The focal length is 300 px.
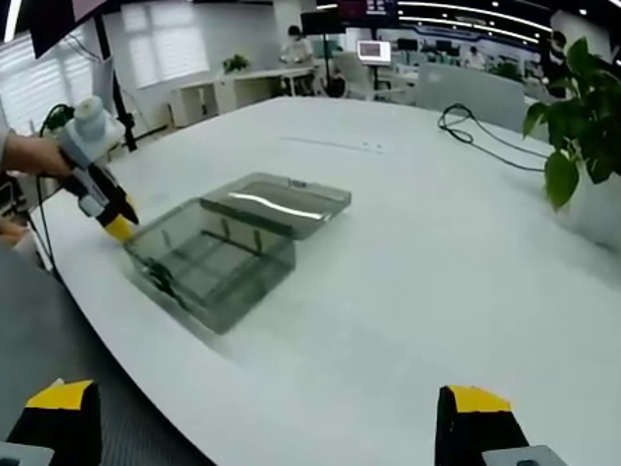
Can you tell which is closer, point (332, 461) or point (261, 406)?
point (332, 461)

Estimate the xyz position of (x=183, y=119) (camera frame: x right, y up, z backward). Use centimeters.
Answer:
(-206.2, 196.6, -438.3)

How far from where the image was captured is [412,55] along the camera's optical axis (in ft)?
17.476

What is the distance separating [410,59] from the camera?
540.1cm

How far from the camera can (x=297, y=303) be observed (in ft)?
0.865

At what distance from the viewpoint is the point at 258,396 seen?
18.7cm

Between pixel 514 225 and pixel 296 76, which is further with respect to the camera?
pixel 296 76

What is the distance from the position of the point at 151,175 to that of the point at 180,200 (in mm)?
203

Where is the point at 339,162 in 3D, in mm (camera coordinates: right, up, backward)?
(57, 132, -542)

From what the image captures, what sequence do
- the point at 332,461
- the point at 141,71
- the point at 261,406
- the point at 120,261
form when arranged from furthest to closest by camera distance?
the point at 141,71 → the point at 120,261 → the point at 261,406 → the point at 332,461

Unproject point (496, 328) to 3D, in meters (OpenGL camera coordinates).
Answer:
(0.174, -0.082, -0.223)

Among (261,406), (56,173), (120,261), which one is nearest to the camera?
(261,406)

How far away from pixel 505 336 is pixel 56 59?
17.799ft

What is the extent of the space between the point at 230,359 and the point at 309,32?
3.998 meters

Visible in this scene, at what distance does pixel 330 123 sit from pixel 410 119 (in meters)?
0.268

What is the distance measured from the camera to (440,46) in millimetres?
4900

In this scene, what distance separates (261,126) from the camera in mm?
828

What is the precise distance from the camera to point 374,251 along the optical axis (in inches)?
12.65

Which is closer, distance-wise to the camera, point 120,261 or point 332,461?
point 332,461

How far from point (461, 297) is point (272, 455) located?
0.217 metres

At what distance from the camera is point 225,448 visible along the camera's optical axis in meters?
0.152

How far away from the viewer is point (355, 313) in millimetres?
251

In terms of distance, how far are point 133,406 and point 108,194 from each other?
0.306 meters
